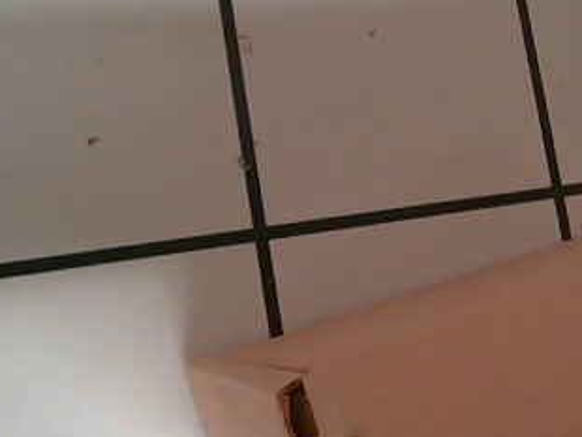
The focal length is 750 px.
what is distance of the spot at pixel (x=151, y=147) to the camera
Answer in cm.
21.0 cm
Depth reading at the spot at pixel (x=100, y=105), in cm?
20.8 cm
Distance of the spot at pixel (x=151, y=147) relative to the spot at pixel (x=237, y=128), in cm?
2.5 cm
Report the depth value at the spot at pixel (x=162, y=421). Answer in cm.
20.2 cm
Distance of the spot at pixel (x=237, y=128) from camera < 32 cm?
Yes
